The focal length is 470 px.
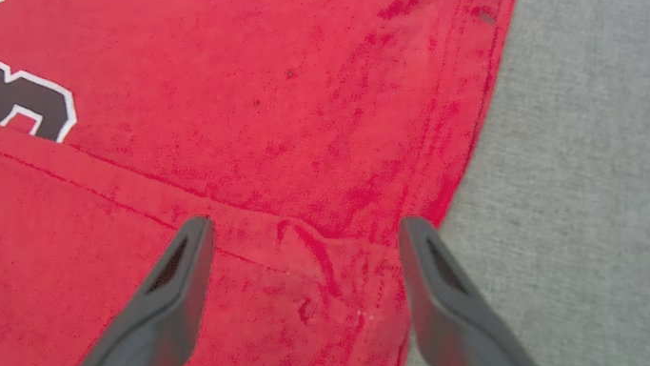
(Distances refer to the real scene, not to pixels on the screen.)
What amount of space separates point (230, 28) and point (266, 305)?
0.412 ft

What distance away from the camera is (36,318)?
0.149m

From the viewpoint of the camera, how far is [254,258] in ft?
0.504

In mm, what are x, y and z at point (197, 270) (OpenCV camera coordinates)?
(-26, 17, 91)

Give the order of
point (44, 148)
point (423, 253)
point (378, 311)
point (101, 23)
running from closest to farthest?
point (423, 253) → point (378, 311) → point (44, 148) → point (101, 23)

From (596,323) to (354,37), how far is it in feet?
0.451

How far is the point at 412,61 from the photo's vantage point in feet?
0.636

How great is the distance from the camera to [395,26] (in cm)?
20.1

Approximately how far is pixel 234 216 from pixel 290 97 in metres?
0.055

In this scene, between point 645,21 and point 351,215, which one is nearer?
point 351,215

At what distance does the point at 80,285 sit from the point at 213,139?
7.1cm

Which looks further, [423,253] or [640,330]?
[640,330]

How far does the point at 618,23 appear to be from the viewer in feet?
0.674

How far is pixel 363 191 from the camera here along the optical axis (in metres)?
0.166

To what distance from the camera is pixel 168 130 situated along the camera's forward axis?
0.595ft

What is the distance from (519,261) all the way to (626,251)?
3.6cm

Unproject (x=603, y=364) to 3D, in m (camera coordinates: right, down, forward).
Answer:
(0.085, 0.055, 0.143)

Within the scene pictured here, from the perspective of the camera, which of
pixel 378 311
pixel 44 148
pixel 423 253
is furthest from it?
pixel 44 148

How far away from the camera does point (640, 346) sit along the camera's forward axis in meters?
0.145

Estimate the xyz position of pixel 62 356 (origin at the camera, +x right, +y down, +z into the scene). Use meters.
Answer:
(-0.085, 0.056, 0.144)

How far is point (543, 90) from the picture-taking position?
18.8cm

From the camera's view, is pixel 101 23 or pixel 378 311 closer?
pixel 378 311

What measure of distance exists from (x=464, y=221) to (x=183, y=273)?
10.7cm
